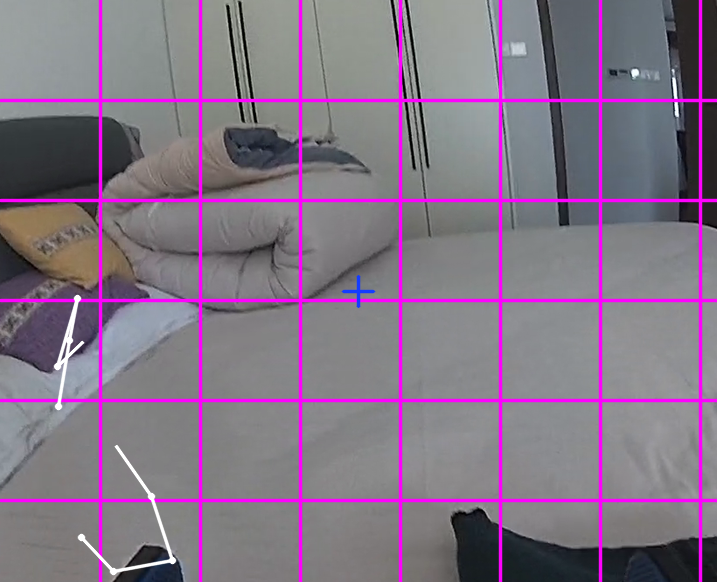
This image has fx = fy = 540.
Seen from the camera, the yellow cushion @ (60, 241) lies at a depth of 1238 mm.
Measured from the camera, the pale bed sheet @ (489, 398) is 602 mm away.
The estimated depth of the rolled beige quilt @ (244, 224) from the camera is 1199 mm.
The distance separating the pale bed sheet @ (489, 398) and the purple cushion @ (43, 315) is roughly 946 mm.
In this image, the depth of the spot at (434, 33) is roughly 2335 mm.
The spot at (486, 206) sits 2507 mm from the camera.
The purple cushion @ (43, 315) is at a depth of 1032 mm.
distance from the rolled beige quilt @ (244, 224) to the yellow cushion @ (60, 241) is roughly 507 mm
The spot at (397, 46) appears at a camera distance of 2383 mm.
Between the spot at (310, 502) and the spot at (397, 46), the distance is 2363 mm.
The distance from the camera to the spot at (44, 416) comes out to 803 mm.
